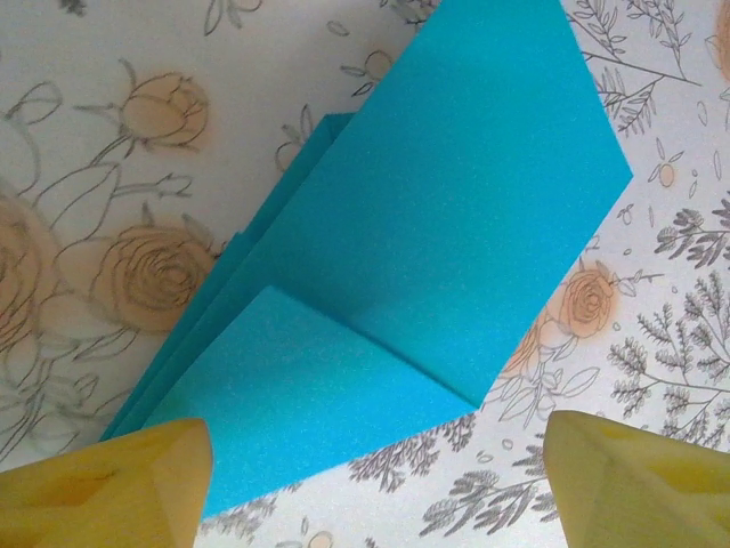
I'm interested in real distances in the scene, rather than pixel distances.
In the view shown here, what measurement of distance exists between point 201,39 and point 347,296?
0.234 ft

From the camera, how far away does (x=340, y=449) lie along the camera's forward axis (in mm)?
122

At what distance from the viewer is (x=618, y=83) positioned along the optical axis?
0.538 feet

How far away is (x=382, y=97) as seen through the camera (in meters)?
0.10

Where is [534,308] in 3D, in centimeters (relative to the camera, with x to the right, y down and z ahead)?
(5.3, 1.1, 14.2)

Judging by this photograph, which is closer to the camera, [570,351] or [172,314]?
[172,314]

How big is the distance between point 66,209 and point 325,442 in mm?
84

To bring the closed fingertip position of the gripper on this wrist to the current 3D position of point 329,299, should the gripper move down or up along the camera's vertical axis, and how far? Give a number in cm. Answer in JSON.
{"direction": "up", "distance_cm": 2.8}

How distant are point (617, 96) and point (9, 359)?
0.20 meters

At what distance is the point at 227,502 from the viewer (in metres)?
0.11

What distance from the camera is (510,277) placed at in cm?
13.5

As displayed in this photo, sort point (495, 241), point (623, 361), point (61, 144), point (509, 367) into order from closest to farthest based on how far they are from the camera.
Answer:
point (61, 144) < point (495, 241) < point (509, 367) < point (623, 361)

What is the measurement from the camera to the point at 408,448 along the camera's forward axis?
141 mm

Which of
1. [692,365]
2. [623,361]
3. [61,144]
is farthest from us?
[692,365]

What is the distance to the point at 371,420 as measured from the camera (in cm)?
12.3

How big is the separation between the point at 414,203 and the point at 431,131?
0.060 feet

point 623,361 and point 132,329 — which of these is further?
point 623,361

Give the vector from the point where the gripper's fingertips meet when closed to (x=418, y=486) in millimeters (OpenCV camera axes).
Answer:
(14, 35, 51)

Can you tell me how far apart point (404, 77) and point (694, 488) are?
3.89 inches

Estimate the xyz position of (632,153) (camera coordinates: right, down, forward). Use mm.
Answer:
(102, -47, 170)

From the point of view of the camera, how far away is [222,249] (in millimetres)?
113

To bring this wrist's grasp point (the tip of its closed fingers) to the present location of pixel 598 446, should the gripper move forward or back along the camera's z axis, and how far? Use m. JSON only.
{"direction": "back", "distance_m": 0.021}

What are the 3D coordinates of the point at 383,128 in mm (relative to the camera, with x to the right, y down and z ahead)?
(4, -35, 107)

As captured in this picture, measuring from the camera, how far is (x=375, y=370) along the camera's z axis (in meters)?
0.12

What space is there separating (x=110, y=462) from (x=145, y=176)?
6.3 centimetres

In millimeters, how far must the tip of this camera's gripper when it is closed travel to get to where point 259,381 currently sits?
31

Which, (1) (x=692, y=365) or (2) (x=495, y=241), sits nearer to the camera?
(2) (x=495, y=241)
